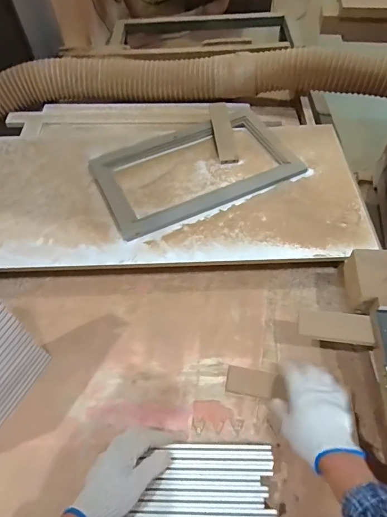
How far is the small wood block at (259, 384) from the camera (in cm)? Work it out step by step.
Opposite edges: (226, 378), (285, 389)
Actual span: about 10.0 cm
Apparent span = sqrt((285 - 226)^2 + (389 - 378)^2) = 60 px
Focal length: about 370 px
Depth = focal length * actual span / apparent span = 370 * 10.0 / 60 = 61.7 cm
